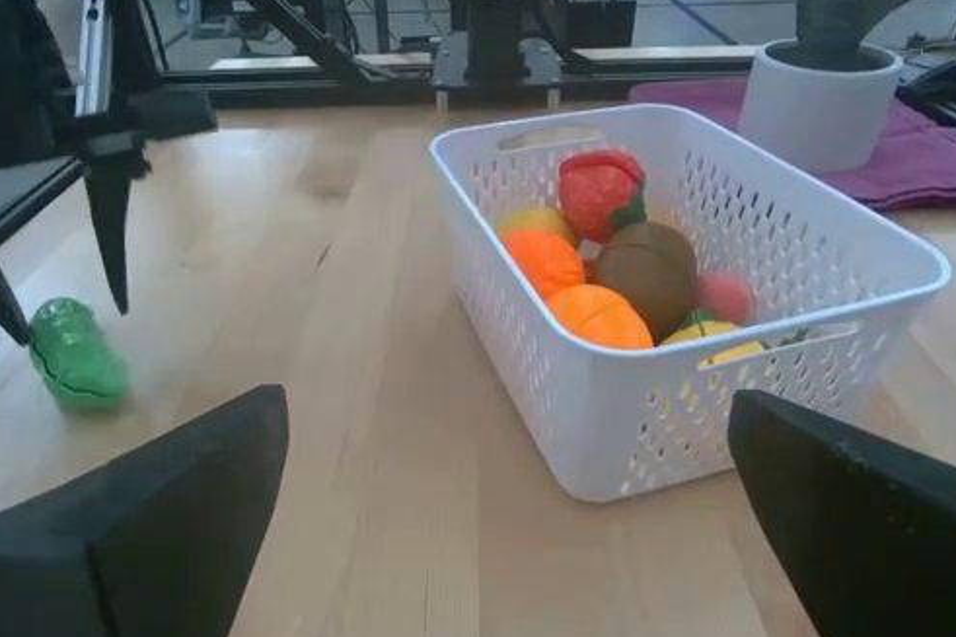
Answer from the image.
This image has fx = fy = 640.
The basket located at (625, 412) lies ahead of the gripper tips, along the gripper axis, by nine centimetres.
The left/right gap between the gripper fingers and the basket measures five centimetres right.
